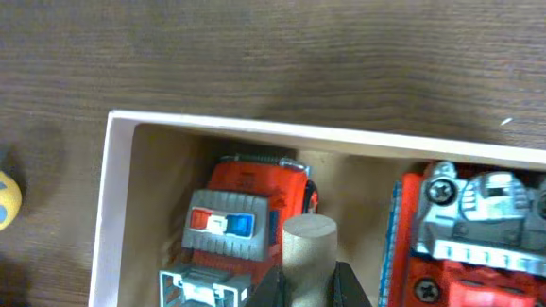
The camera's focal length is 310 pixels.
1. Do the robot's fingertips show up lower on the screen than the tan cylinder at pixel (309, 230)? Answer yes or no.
Yes.
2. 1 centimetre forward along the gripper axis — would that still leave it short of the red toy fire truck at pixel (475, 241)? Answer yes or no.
yes
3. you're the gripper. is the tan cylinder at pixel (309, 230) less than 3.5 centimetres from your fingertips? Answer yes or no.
yes
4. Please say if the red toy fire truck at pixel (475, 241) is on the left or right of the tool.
In the photo, the red toy fire truck at pixel (475, 241) is found to the right of the gripper.
